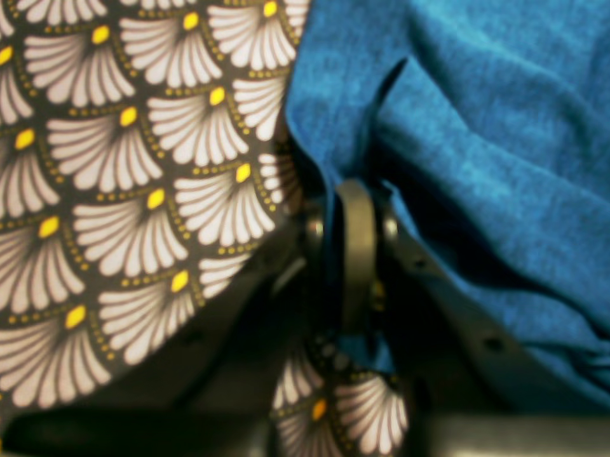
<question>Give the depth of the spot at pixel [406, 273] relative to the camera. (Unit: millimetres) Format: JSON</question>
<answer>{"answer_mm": 82}</answer>
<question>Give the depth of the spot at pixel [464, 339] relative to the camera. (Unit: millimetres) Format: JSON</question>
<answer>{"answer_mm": 62}</answer>
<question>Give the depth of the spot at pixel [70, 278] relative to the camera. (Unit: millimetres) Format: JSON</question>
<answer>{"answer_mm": 107}</answer>
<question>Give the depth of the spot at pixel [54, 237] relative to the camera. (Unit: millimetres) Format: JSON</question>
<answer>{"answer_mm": 108}</answer>
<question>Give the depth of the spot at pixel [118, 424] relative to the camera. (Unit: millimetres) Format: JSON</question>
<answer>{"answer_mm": 43}</answer>
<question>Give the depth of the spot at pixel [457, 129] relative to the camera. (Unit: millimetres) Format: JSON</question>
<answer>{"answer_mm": 113}</answer>
